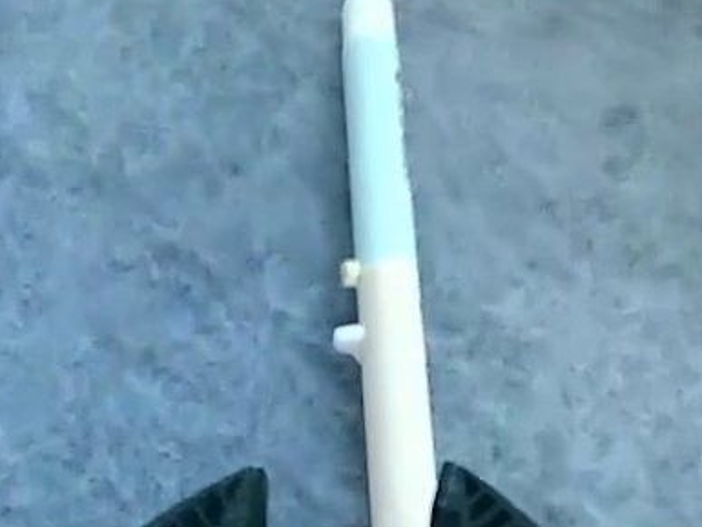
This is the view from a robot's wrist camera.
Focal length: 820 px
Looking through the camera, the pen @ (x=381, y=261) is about 15.9 centimetres away.
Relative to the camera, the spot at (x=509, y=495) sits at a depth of 15.1 centimetres.
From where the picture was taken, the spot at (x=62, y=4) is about 18.9 centimetres away.
